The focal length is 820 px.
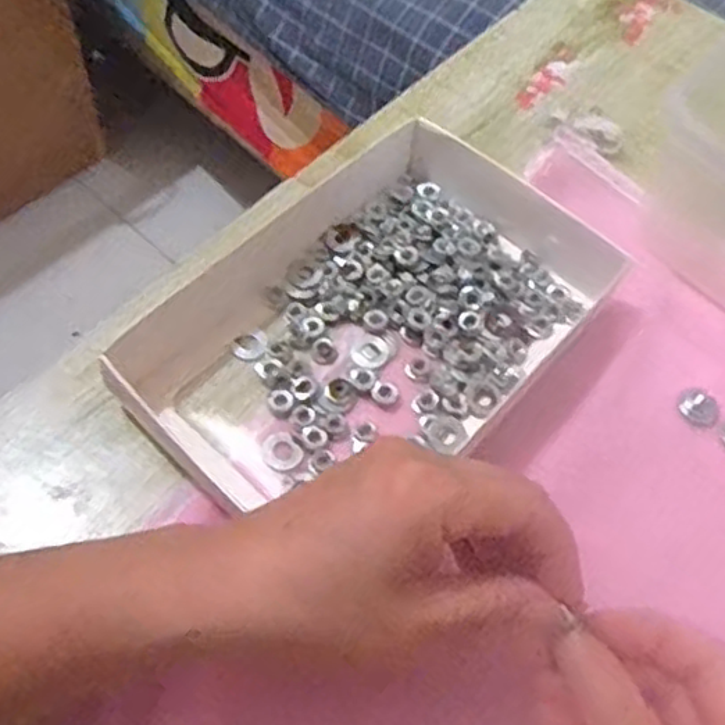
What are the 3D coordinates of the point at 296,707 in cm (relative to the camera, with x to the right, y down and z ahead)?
(-2.4, 12.3, 30.2)

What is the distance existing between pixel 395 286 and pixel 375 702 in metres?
0.183

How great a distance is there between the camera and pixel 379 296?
15.47 inches

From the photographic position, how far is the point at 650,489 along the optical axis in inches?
14.09

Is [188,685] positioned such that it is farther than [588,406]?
No

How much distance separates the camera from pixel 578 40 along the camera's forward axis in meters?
0.505

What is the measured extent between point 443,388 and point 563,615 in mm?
127

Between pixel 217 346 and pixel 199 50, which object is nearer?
pixel 217 346

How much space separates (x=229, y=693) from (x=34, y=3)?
0.704m

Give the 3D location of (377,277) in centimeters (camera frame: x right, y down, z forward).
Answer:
(0.7, -4.2, 39.8)

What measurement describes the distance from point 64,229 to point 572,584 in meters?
0.797

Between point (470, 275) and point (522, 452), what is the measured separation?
0.093 meters

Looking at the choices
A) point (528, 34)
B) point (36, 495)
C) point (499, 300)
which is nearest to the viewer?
point (36, 495)

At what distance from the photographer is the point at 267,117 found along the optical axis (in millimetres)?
769

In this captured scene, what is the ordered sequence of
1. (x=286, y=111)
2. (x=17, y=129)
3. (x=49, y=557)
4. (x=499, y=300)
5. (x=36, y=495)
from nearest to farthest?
(x=49, y=557) < (x=36, y=495) < (x=499, y=300) < (x=286, y=111) < (x=17, y=129)

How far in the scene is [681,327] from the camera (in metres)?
0.391

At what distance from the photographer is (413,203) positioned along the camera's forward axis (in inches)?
16.62

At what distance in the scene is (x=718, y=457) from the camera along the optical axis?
366 mm

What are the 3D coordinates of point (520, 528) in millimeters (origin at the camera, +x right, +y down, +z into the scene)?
(50, 52, 263)

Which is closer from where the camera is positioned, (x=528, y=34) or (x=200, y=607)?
(x=200, y=607)

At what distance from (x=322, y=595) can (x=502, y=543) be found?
0.059 metres

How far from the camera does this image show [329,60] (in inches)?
26.79

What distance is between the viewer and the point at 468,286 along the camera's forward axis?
39.4 cm
